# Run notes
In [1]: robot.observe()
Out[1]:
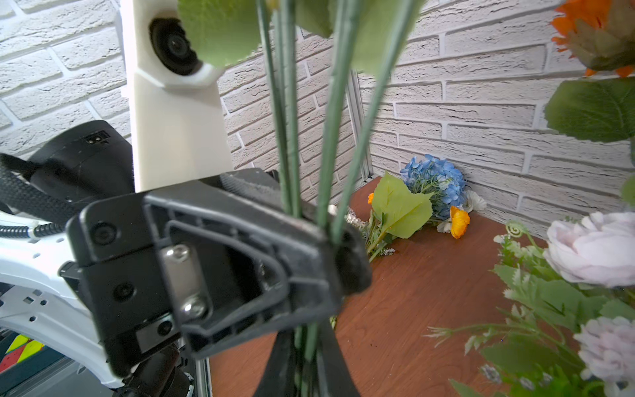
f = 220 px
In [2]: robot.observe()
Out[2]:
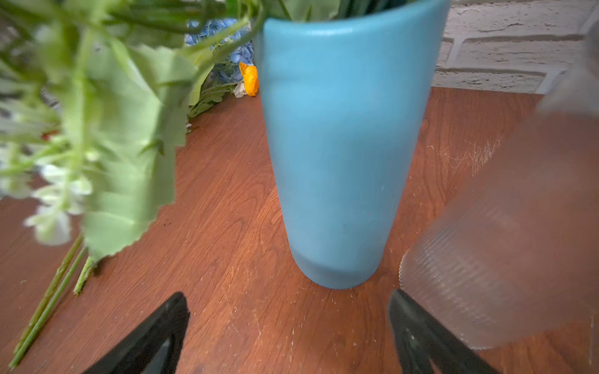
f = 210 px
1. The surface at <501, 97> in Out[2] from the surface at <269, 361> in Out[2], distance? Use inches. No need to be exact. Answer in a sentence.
The distance separating the surface at <501, 97> in Out[2] and the surface at <269, 361> in Out[2] is roughly 19 in.
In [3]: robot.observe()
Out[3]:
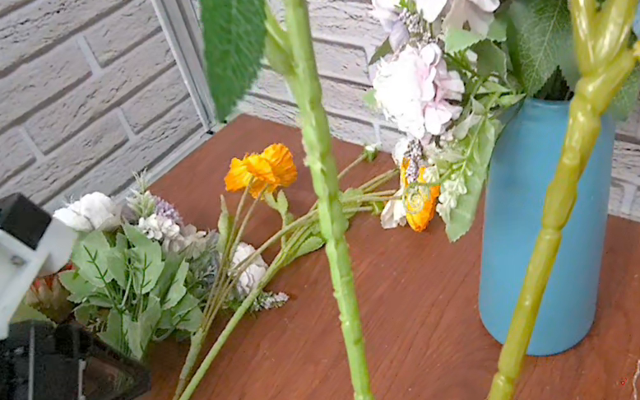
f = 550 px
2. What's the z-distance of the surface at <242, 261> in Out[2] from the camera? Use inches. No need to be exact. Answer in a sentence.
Along the camera's viewing axis, the surface at <242, 261> in Out[2] is 10 in out.
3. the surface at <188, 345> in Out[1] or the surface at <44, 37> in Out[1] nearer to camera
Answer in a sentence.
Weighing the surface at <188, 345> in Out[1] against the surface at <44, 37> in Out[1] for camera distance, the nearer is the surface at <188, 345> in Out[1].
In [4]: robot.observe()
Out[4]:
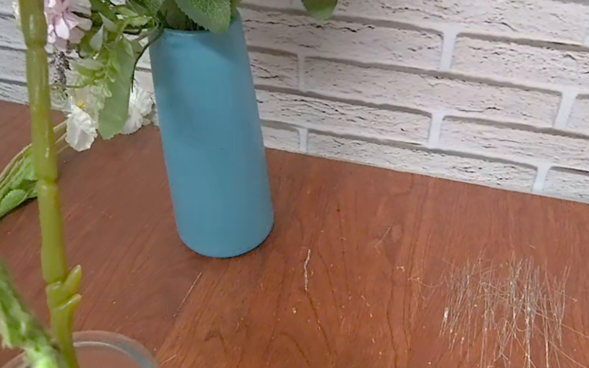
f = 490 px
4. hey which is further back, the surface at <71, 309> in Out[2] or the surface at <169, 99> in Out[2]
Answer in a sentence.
Seen from the camera, of the surface at <71, 309> in Out[2] and the surface at <169, 99> in Out[2] the further one is the surface at <71, 309> in Out[2].
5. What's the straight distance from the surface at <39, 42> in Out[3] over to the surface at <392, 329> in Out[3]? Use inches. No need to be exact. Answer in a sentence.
Measured in 3D, the distance from the surface at <39, 42> in Out[3] to the surface at <392, 329> in Out[3] is 20 in.
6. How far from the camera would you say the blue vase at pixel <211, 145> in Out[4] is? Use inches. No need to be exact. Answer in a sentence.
The estimated depth of the blue vase at pixel <211, 145> in Out[4] from the camera is 17 in.
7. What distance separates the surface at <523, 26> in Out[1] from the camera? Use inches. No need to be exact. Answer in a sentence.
The scene depth at the surface at <523, 26> in Out[1] is 15 in.
